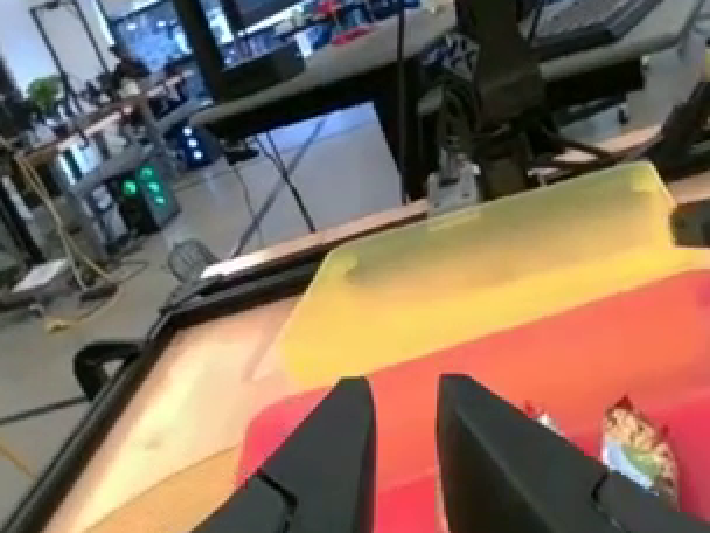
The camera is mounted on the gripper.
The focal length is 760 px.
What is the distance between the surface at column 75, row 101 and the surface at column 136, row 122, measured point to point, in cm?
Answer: Best guess: 40.7 centimeters.
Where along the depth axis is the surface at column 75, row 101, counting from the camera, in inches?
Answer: I'd say 189.5 inches.
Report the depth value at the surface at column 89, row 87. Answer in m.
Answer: 4.886 meters.
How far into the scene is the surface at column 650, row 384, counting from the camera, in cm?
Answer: 39.5 centimeters, roughly.
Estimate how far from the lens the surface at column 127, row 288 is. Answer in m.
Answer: Maybe 3.959 meters.
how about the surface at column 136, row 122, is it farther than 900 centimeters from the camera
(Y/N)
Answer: N
